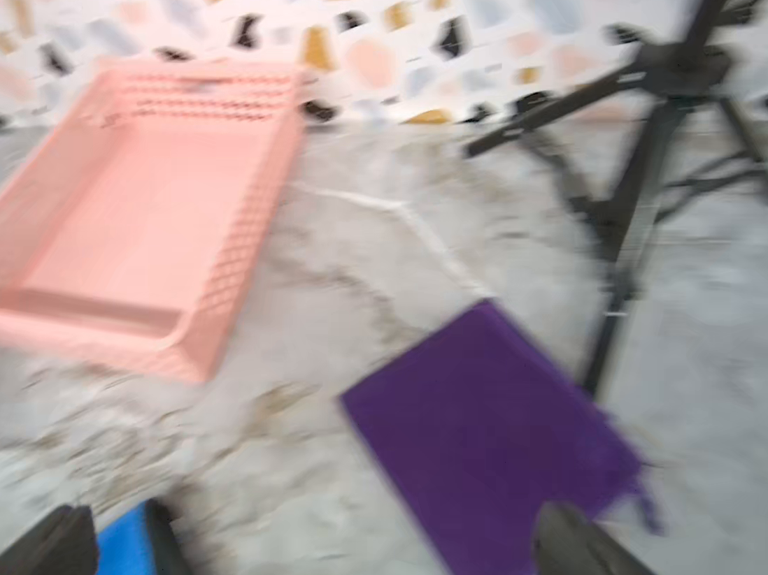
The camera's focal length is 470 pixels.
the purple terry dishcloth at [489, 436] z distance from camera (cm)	33.0
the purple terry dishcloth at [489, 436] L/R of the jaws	right
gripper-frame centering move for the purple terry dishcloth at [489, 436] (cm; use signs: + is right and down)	[11.8, 16.2]
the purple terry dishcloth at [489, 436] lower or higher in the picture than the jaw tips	higher
